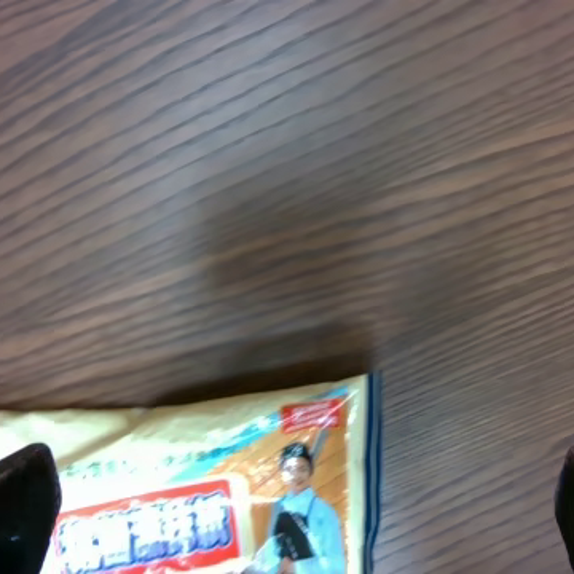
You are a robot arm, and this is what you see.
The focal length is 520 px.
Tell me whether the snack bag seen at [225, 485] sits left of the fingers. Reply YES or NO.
YES

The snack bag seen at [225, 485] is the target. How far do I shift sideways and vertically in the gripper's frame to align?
Left 1.5 in and down 4.6 in.

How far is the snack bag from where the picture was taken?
Roughly 9.6 in.

